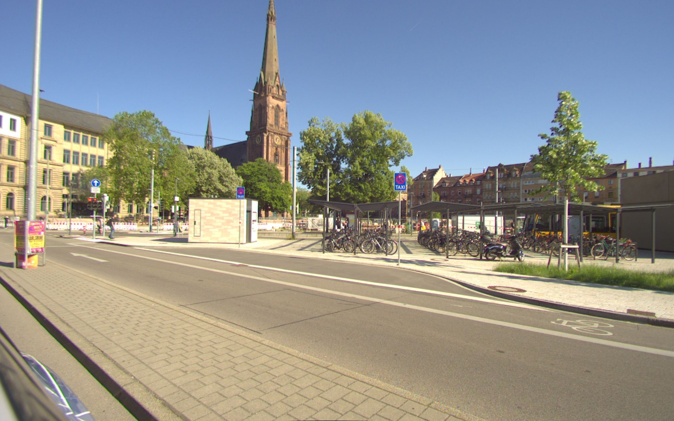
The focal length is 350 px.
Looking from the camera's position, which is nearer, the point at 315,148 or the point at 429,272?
the point at 429,272

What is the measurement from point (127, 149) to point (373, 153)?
1650 inches

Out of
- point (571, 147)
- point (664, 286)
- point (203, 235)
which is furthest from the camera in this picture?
point (203, 235)

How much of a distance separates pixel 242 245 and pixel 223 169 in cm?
5614

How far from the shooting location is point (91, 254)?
1563 centimetres

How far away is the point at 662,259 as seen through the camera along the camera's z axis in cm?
1649

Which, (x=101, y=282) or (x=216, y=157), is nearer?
(x=101, y=282)

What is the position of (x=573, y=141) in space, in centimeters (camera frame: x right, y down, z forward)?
(759, -209, 1101)

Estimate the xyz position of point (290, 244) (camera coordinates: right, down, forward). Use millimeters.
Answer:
(-2810, 2313, 24060)

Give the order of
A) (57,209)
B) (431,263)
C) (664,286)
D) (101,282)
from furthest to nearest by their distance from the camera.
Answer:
1. (57,209)
2. (431,263)
3. (664,286)
4. (101,282)

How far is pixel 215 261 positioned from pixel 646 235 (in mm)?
25471

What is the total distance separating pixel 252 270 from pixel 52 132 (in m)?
76.1

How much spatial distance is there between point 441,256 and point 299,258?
23.4ft

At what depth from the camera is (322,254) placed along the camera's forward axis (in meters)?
16.8

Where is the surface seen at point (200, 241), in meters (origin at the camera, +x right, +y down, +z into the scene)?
(-8.34, 1.99, 22.30)

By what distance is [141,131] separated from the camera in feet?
205

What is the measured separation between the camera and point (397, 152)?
59436 millimetres

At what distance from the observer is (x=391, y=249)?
1690 cm

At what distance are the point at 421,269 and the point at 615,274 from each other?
17.4 ft

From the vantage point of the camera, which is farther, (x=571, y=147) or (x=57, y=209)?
(x=57, y=209)

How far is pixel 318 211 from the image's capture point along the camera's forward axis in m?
65.1

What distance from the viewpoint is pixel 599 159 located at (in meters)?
10.6

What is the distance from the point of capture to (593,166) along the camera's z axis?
10.8 meters
